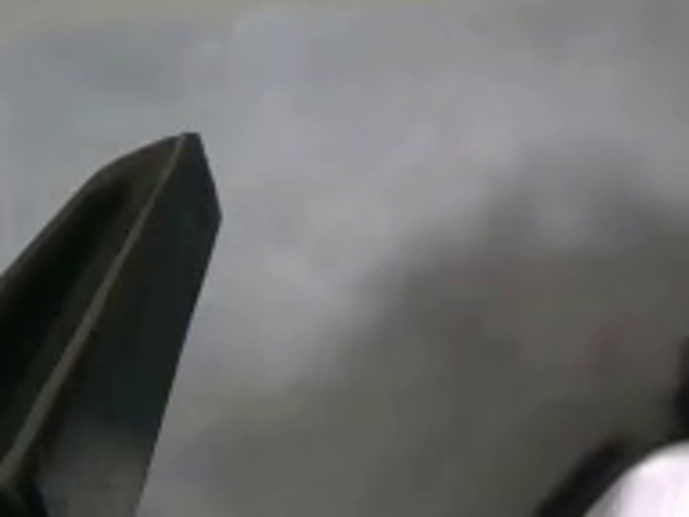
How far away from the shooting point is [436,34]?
2.523 feet

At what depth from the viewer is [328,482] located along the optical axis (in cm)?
76.5

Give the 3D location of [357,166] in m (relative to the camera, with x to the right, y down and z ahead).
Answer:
(0.011, -0.060, 0.771)

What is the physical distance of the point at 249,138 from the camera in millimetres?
776

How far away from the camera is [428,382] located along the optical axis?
0.762 meters

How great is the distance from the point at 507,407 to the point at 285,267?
17.0cm

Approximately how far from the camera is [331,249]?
0.770 m

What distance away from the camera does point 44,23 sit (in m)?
0.666

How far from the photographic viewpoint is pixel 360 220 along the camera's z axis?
0.770 metres

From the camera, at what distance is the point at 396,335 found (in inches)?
30.12

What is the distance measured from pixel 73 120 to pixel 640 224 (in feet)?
1.218

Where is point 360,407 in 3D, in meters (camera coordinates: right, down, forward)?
(0.013, 0.095, 0.765)

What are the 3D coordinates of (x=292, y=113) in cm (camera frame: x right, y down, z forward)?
(-3.0, -9.5, 77.5)

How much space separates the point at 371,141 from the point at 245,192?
0.283 ft

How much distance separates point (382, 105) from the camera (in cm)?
77.0
